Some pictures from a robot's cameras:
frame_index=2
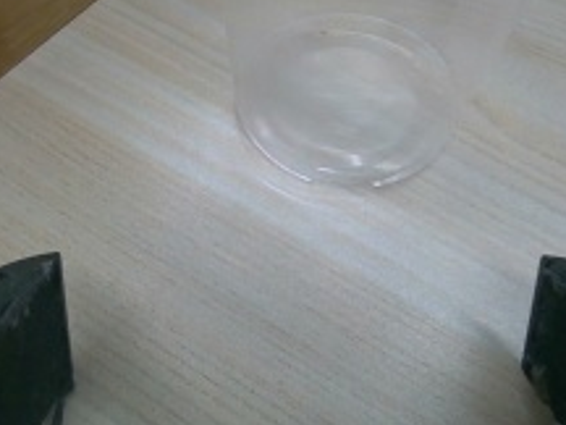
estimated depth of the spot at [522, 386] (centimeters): 10
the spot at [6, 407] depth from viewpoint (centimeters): 7
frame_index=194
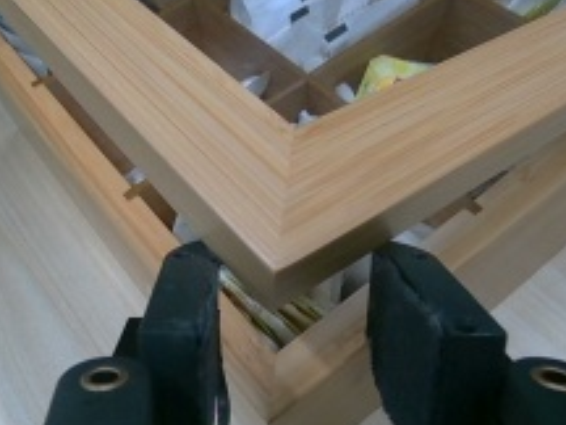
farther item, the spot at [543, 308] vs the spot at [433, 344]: spot at [543, 308]
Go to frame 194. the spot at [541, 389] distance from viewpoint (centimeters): 7
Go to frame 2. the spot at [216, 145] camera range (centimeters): 13
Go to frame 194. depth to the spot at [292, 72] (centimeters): 20
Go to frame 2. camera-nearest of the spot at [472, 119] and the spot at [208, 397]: spot at [208, 397]
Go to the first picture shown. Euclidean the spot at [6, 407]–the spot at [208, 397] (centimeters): 4
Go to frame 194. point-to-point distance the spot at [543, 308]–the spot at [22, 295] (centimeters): 21
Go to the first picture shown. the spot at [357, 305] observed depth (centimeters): 11
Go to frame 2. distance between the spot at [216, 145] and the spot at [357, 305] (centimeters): 5
